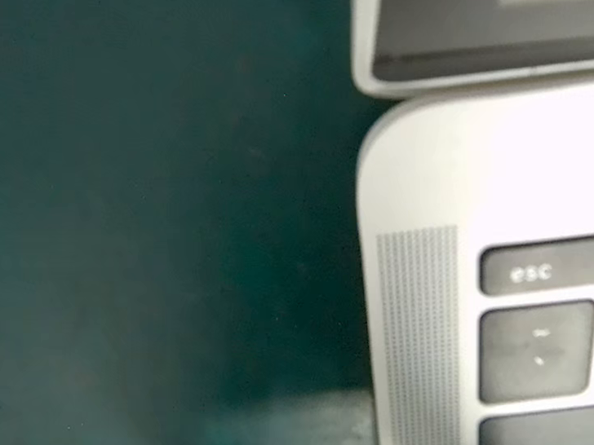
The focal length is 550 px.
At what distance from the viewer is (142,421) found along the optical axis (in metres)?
0.095

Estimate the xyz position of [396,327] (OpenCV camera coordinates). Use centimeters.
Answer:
(1.5, 1.5, 8.0)

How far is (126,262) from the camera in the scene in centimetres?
8.3

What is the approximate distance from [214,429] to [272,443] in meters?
0.010

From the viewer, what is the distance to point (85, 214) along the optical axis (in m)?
0.081

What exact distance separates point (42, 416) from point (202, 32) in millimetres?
65

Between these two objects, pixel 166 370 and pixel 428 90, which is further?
pixel 166 370

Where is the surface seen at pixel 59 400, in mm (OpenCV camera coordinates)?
(-38, 27, 93)

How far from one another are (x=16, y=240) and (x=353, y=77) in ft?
0.171

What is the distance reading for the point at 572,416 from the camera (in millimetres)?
84

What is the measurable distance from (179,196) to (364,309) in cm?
3.1

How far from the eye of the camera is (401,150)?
7.0cm

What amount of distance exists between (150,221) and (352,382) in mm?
40

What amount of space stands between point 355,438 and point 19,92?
71mm

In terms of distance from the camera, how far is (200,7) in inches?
2.74

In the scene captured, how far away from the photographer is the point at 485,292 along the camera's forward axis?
0.077 m

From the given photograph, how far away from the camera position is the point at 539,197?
0.071 meters

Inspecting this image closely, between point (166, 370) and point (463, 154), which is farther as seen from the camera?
point (166, 370)

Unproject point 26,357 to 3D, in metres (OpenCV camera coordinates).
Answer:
(-0.042, 0.020, 0.091)

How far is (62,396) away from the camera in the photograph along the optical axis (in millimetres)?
93
